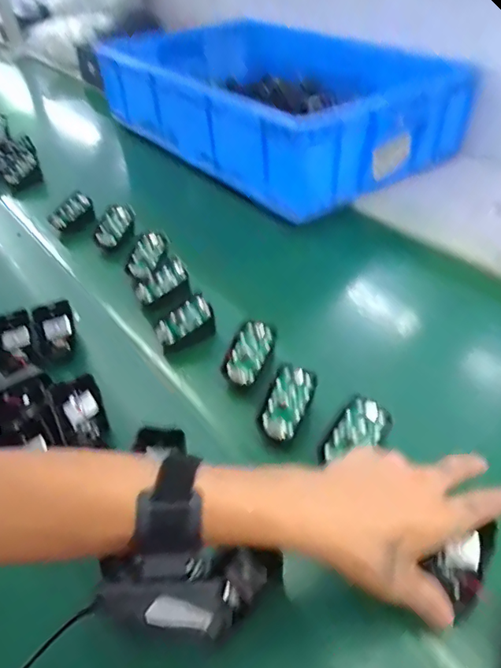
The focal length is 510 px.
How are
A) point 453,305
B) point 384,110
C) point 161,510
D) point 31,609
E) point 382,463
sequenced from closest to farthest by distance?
point 161,510, point 382,463, point 31,609, point 384,110, point 453,305

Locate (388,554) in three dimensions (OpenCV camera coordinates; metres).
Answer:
(0.082, 0.131, 0.302)

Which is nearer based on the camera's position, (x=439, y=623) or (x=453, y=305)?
(x=439, y=623)

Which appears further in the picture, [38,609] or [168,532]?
[38,609]

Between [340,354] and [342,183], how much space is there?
43.0cm

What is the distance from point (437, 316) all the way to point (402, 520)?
844 millimetres

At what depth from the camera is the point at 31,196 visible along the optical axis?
964 millimetres

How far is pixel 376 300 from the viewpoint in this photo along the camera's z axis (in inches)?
40.63

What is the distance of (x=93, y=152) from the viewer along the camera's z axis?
81.11 inches

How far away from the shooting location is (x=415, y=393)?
114.4 cm

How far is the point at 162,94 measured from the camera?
0.929 m

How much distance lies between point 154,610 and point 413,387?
0.963 meters

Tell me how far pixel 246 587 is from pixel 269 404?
0.163 metres

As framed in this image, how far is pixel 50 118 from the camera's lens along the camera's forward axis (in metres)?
1.772

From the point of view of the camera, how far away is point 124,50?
104.2 centimetres

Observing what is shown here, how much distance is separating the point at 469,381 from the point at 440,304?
7.35 inches

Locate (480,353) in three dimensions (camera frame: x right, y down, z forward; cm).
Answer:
(49.3, 4.1, 109.0)

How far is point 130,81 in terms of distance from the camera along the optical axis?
3.281ft

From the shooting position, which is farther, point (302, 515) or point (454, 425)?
point (454, 425)

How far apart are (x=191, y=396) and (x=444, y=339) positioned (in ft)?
2.361

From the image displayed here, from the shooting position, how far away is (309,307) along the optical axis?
0.979 m

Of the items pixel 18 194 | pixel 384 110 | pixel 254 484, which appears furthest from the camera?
pixel 18 194

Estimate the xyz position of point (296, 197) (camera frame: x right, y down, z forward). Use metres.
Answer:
(0.068, -0.201, 0.747)
